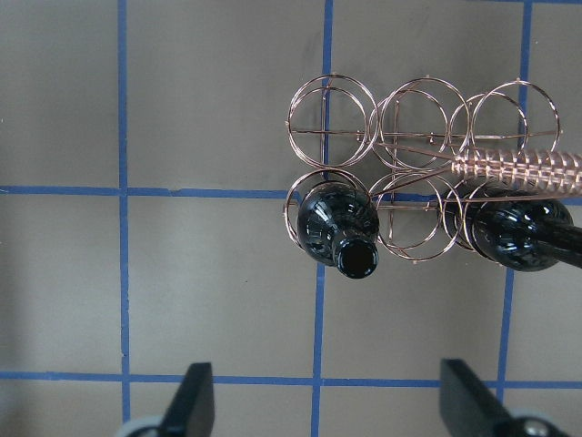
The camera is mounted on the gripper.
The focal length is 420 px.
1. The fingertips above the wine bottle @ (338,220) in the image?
No.
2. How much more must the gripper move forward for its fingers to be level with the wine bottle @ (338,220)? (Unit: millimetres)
181 mm.
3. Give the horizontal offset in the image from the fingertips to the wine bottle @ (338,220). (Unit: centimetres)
Right by 2.4 cm.
